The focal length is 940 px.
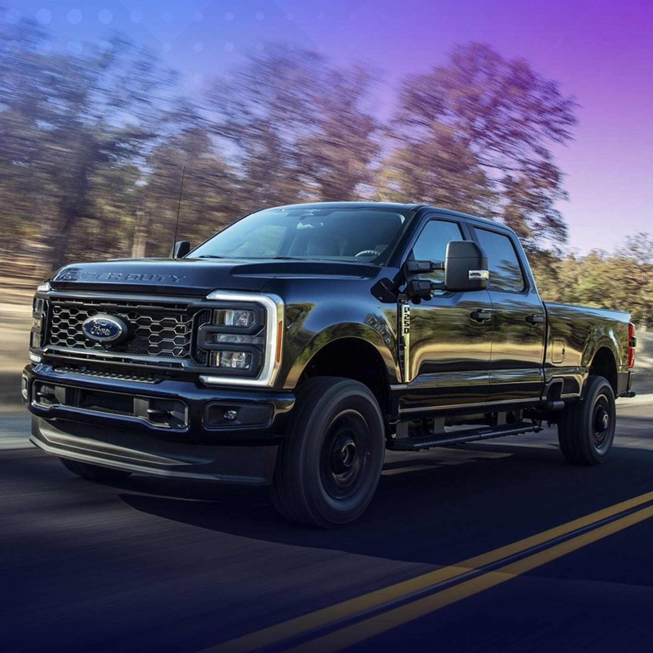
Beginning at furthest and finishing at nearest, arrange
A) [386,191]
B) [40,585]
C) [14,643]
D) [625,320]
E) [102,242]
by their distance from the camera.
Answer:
[386,191] → [102,242] → [625,320] → [40,585] → [14,643]

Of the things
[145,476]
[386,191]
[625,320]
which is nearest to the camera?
[145,476]

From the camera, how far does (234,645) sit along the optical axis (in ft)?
11.9

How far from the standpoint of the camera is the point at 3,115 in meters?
14.6

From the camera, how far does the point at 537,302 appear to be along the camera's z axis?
317 inches

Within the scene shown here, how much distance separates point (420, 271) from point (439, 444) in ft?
3.99

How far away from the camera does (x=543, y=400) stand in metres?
8.17

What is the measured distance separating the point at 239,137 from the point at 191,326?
13.1 meters

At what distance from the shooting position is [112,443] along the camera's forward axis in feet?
17.7

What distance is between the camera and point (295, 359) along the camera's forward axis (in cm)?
527

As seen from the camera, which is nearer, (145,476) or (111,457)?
(111,457)

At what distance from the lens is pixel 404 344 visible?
20.3 feet

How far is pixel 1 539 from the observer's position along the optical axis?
4.96 metres

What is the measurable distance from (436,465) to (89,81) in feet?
34.1

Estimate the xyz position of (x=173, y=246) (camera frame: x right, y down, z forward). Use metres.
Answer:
(-1.22, -0.64, 7.47)

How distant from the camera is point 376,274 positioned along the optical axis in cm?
607

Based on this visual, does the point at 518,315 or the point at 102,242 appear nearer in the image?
the point at 518,315

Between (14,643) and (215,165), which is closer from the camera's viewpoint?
(14,643)

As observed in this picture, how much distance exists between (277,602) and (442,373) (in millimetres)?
2808

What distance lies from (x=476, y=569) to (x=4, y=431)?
5326 millimetres

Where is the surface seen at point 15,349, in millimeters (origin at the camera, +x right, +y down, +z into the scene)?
(-4291, 313, 12906)

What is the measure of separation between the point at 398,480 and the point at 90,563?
337cm

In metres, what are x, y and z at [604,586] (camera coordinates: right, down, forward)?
(1.41, 1.31, 4.74)
